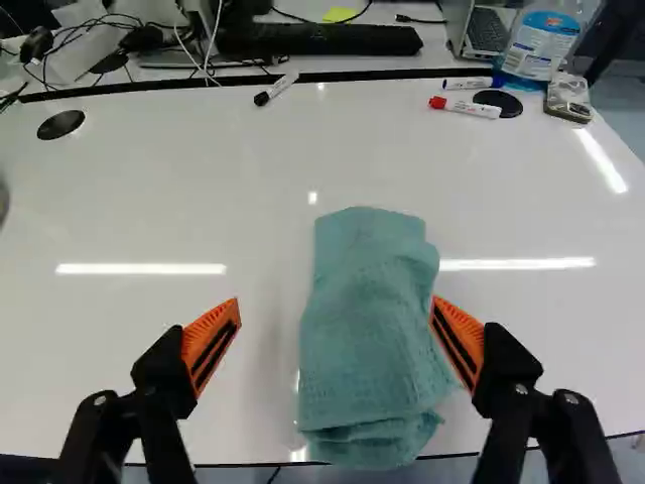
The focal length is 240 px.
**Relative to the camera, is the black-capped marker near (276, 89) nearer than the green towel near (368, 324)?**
nope

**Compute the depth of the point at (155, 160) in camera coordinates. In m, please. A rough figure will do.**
roughly 0.38 m

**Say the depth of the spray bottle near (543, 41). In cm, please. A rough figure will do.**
roughly 39 cm

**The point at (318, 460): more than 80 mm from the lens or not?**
yep

